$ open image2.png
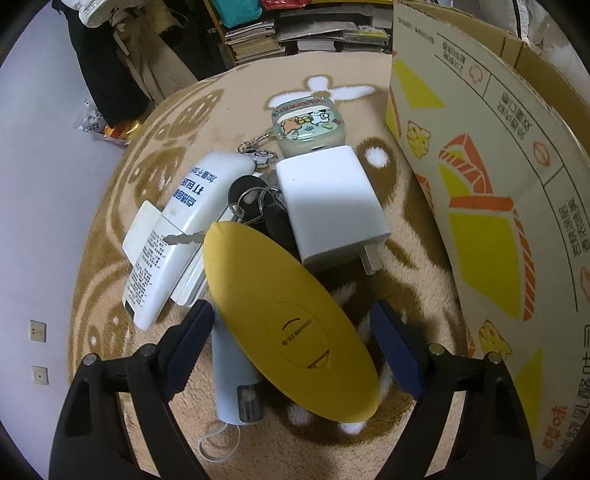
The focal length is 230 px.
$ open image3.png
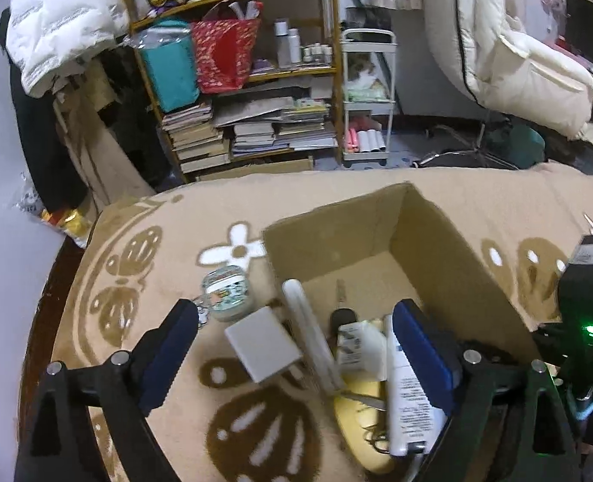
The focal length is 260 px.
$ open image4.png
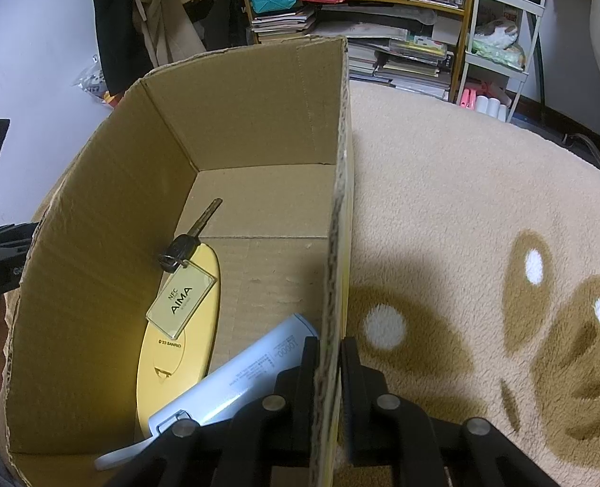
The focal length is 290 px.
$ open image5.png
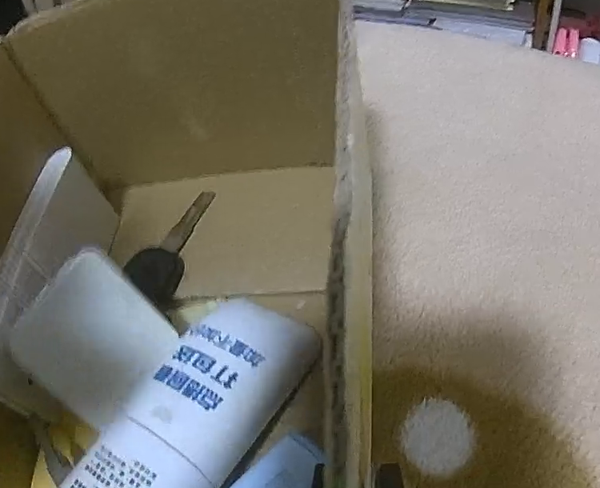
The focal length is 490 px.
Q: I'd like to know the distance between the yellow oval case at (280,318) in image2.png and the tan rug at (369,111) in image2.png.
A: 18.3 centimetres.
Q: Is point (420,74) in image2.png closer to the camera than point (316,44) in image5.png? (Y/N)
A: Y.
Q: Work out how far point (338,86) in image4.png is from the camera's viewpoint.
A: 16.0 centimetres.
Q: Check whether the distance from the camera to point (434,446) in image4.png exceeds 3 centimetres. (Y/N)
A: Y.
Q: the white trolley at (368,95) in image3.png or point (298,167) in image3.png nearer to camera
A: The white trolley at (368,95) in image3.png.
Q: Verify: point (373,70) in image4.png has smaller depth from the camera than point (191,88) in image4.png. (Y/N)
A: N.
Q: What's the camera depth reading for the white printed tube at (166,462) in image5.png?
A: 12.3 centimetres.
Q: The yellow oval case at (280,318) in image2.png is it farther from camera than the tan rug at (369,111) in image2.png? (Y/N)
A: N.
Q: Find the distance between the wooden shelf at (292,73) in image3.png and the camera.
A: 77.7 centimetres.
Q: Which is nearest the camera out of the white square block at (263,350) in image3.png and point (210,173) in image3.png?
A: The white square block at (263,350) in image3.png.
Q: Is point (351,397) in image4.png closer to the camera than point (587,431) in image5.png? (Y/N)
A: Y.
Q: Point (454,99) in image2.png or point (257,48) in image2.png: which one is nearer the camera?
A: Point (454,99) in image2.png.
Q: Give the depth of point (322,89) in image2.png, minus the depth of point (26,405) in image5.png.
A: 4.3 centimetres.
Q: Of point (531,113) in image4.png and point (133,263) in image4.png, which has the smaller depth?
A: Point (133,263) in image4.png.
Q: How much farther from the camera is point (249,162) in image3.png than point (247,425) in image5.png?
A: 92.0 centimetres.
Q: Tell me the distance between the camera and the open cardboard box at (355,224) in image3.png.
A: 24.2 centimetres.
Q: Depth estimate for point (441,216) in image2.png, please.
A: 11.5 centimetres.
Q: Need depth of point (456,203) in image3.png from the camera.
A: 35.5 centimetres.
